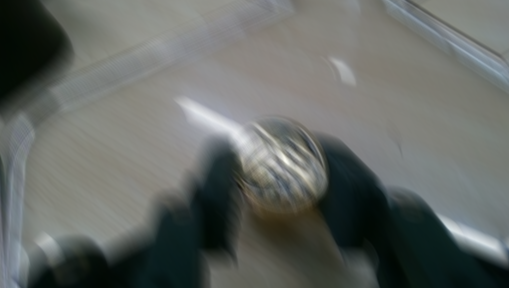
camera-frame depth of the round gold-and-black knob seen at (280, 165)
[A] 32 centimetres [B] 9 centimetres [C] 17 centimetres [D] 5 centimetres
B
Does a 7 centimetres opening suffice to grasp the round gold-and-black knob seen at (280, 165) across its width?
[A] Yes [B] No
A
